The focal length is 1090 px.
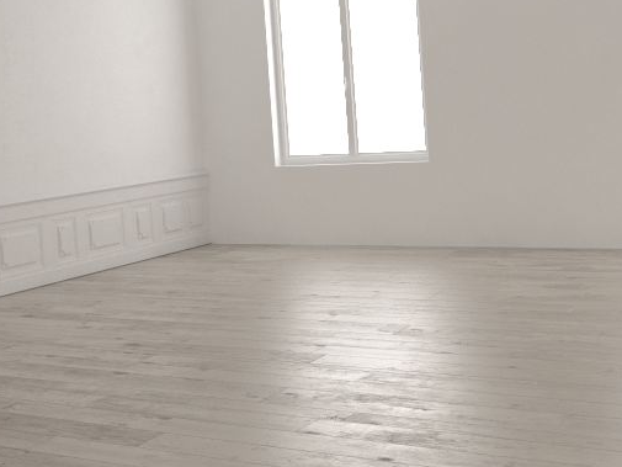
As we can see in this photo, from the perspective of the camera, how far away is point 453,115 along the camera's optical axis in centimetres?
1048

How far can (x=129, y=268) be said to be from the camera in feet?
34.5

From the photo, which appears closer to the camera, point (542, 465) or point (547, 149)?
point (542, 465)

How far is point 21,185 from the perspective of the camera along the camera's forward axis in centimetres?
946

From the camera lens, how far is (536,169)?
10.2 m

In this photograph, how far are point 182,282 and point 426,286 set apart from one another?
2178 millimetres

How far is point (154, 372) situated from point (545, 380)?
7.05ft

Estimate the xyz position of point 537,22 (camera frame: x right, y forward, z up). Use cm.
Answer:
(207, 996, 193)

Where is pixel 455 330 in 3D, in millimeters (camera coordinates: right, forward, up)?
(888, 6930, -593)

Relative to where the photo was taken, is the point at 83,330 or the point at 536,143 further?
the point at 536,143

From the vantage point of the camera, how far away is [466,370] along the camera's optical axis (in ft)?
19.5

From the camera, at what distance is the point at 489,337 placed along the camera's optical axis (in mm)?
6709

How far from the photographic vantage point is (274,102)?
1150 centimetres

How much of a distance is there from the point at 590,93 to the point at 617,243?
53.3 inches

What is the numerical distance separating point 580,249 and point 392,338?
3723mm

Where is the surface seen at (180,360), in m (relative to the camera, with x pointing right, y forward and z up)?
(-0.78, 6.54, -0.75)

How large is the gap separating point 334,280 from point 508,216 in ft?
7.08

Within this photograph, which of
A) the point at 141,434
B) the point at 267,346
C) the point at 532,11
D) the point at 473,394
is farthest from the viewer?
the point at 532,11

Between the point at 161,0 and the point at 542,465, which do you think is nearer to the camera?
the point at 542,465

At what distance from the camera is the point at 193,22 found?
38.5ft

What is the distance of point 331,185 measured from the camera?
36.8 feet

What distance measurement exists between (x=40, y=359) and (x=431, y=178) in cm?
501

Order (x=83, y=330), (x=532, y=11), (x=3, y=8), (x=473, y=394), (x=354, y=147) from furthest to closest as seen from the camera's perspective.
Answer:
(x=354, y=147), (x=532, y=11), (x=3, y=8), (x=83, y=330), (x=473, y=394)
